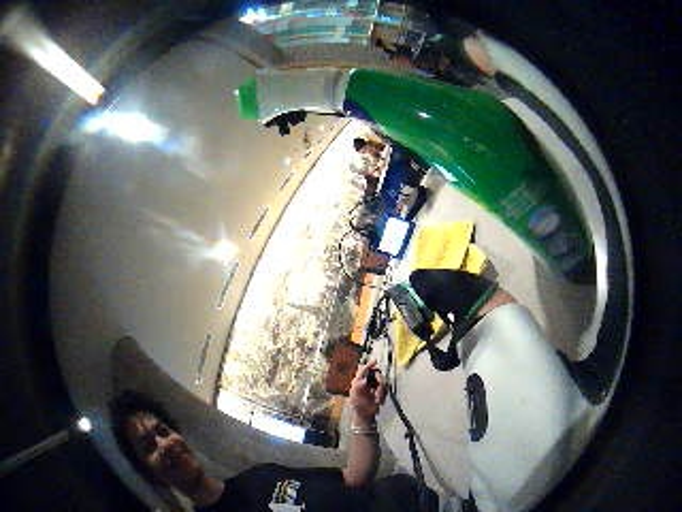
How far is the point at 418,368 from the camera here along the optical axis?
0.260 metres

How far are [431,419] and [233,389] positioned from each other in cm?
438.7

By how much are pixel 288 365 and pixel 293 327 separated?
2.890 feet

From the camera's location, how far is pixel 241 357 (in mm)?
3205

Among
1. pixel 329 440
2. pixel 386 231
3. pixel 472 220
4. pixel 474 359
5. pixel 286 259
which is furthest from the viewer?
pixel 286 259

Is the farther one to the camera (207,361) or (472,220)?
(207,361)

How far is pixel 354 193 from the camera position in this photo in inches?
175.38

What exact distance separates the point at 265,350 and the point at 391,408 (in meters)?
3.720

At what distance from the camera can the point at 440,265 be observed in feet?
0.902

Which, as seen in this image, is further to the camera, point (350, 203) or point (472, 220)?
point (350, 203)

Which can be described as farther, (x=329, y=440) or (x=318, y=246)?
(x=318, y=246)

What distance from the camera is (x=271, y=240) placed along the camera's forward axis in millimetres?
3820

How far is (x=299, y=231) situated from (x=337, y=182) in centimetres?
215.0

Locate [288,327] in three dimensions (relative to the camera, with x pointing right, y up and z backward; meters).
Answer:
(-1.187, -0.815, -3.570)

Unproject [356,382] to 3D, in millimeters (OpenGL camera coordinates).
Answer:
(40, -219, -359)

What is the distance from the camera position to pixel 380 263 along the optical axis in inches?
43.05

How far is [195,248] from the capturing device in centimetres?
212.4

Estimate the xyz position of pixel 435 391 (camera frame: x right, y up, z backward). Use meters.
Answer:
(0.140, -0.146, -0.192)

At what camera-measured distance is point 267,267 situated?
3.710 metres

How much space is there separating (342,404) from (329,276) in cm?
303.3

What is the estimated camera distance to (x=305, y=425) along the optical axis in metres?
2.724

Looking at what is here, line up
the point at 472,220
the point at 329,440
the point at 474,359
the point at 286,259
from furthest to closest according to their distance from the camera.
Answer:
the point at 286,259
the point at 329,440
the point at 472,220
the point at 474,359

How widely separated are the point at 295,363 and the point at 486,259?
3839 millimetres
